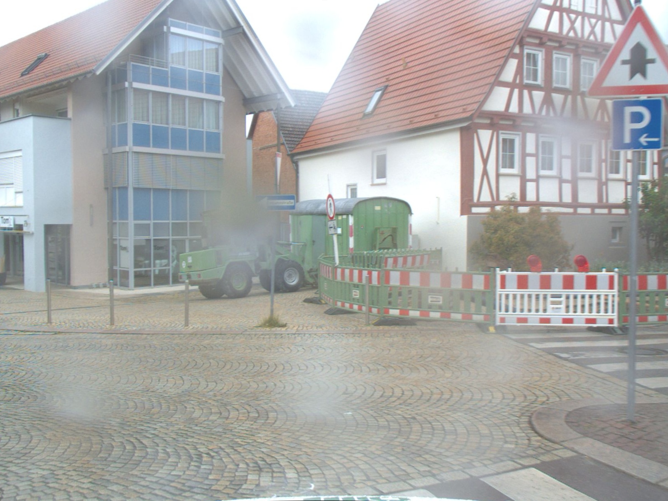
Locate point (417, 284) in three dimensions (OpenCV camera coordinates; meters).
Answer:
(1.58, 0.62, 12.83)

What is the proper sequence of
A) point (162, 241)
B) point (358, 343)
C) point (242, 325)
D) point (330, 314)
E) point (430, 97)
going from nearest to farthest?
1. point (358, 343)
2. point (242, 325)
3. point (330, 314)
4. point (430, 97)
5. point (162, 241)

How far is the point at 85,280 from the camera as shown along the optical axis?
3089 cm

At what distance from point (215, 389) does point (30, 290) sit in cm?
2489

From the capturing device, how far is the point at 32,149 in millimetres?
29242

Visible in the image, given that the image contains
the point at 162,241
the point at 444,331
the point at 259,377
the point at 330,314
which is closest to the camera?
the point at 259,377

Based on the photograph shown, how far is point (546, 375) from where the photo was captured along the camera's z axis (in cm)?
831

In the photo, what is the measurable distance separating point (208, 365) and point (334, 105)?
2273 centimetres

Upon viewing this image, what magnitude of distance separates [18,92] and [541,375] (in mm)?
32052

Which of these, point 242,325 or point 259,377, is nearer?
point 259,377

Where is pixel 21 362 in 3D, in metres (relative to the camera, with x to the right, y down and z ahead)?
(-4.78, 1.63, 10.23)

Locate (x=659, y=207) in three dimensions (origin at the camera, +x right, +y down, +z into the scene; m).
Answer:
(10.45, -1.32, 21.86)

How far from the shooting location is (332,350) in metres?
10.7

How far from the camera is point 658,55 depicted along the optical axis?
546 centimetres

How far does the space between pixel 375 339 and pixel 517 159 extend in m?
11.3

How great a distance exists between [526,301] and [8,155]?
25223mm

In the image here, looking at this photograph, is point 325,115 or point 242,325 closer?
point 242,325

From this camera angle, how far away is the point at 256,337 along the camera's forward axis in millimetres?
12377

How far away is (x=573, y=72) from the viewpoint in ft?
19.3

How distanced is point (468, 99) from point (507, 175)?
8.57 feet

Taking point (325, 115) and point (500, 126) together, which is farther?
point (325, 115)

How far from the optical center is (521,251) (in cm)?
1906

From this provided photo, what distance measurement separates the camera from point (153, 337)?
1276 centimetres
